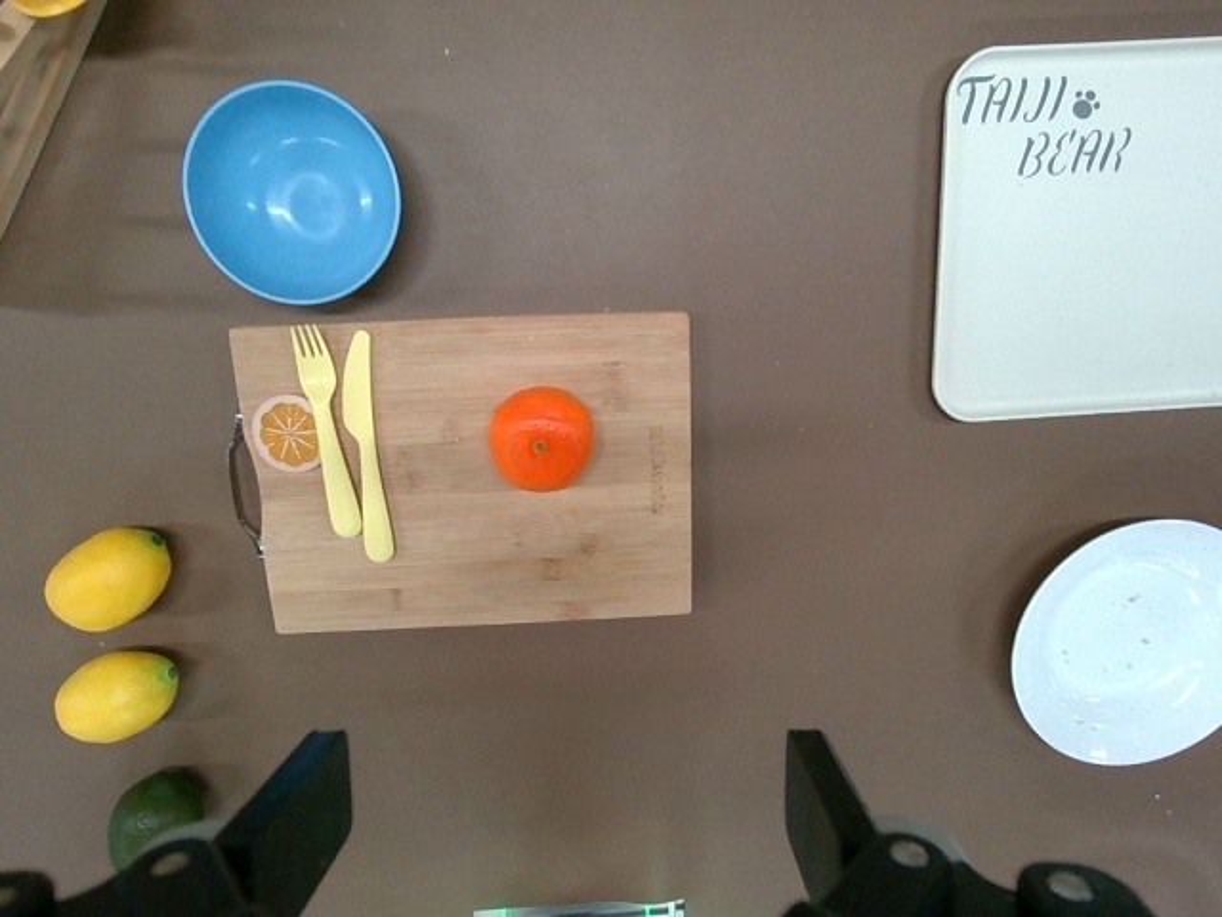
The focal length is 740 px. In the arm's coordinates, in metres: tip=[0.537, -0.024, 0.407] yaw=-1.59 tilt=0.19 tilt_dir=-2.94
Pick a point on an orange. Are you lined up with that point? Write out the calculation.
Orange: at (541, 438)
Where the gripper would land: (579, 418)
Gap right in the image ≈ -0.026 m
Gap up in the image ≈ -0.010 m
Image right, in the arm's axes = (cos(yaw), sin(yaw)) = (cos(-1.59), sin(-1.59)) = (-0.019, -1.000)
Image up, in the arm's axes = (-sin(yaw), cos(yaw)) = (1.000, -0.019)
Move = gap right * image right + gap up * image up = -0.026 * (-0.019, -1.000) + (-0.010) * (1.000, -0.019) = (-0.010, 0.026) m
New position = tip + move = (0.537, -0.024) + (-0.010, 0.026) = (0.527, 0.002) m
Length of the move = sqrt((-0.010)^2 + 0.026^2) = 0.028 m
Lined up (within 0.02 m)? 0.028 >= 0.02, so no
